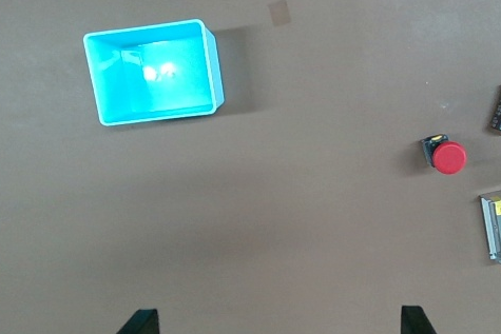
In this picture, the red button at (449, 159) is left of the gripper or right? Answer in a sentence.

To center on the red button at (449, 159), the arm must translate right.

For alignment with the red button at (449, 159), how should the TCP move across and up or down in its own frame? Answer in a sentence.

The alignment correction needed for the red button at (449, 159) in gripper coordinates is 0.175 m right and 0.038 m up.

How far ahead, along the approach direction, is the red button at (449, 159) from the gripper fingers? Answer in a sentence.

Along where the gripper points, the separation between its tips and the red button at (449, 159) is 0.316 m.

